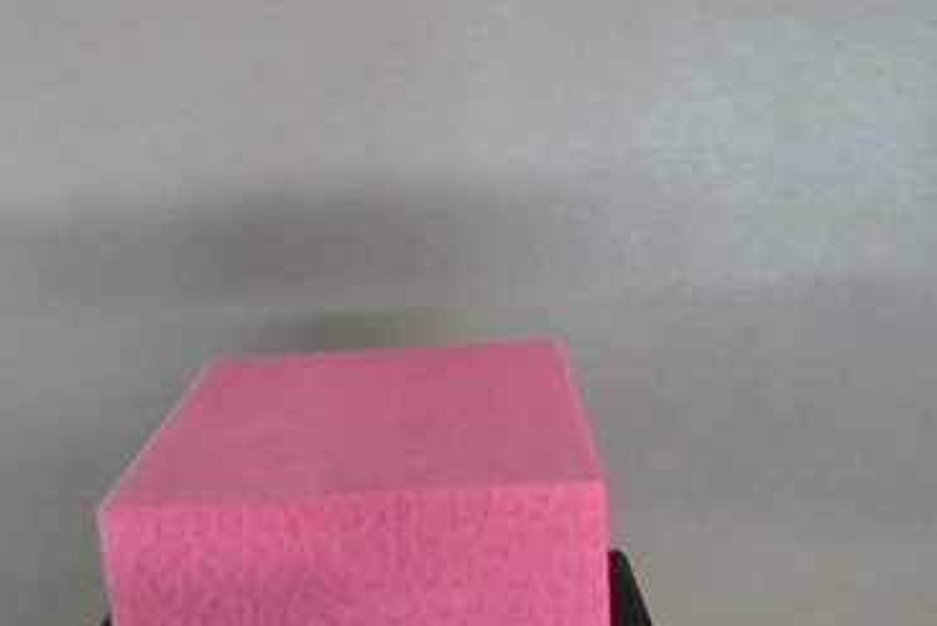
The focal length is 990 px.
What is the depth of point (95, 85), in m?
0.29
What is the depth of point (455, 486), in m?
0.12
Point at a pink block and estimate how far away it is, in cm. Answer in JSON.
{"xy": [353, 542], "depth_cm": 12.0}
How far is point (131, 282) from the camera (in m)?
0.29
